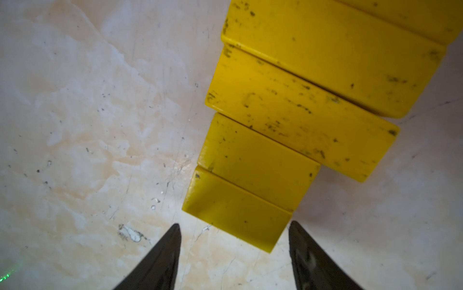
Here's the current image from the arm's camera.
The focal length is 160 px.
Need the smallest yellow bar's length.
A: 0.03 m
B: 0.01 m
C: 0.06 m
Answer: C
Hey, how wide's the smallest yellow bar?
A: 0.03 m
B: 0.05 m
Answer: A
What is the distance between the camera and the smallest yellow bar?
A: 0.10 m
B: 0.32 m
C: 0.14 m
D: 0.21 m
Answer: A
